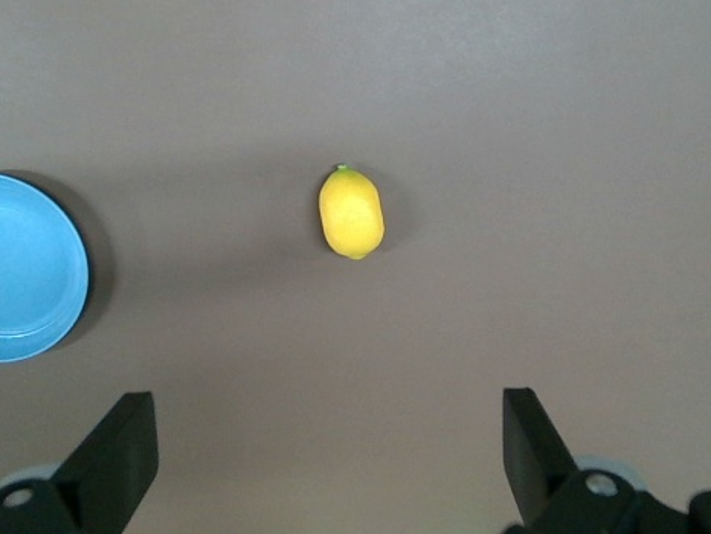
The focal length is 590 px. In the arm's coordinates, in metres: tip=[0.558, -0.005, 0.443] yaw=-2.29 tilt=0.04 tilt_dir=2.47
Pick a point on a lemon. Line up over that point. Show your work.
Lemon: pixel (351, 211)
Spot straight below the gripper: (353, 180)
Gap right in the picture ≈ -0.002 m
Gap up in the picture ≈ -0.025 m
Picture right, in the arm's axes = (cos(yaw), sin(yaw)) = (cos(-2.29), sin(-2.29)) = (-0.659, -0.752)
Picture up, in the arm's axes = (-sin(yaw), cos(yaw)) = (0.752, -0.659)
Move = gap right × picture right + gap up × picture up = -0.002 × (-0.659, -0.752) + (-0.025) × (0.752, -0.659) = (-0.017, 0.018) m
Target = tip + move = (0.558, -0.005) + (-0.017, 0.018) = (0.541, 0.013) m
Length of the move = √((-0.017)² + 0.018²) = 0.025 m
Lined up to begin with (within 0.02 m)? 0.025 ≥ 0.02, so no
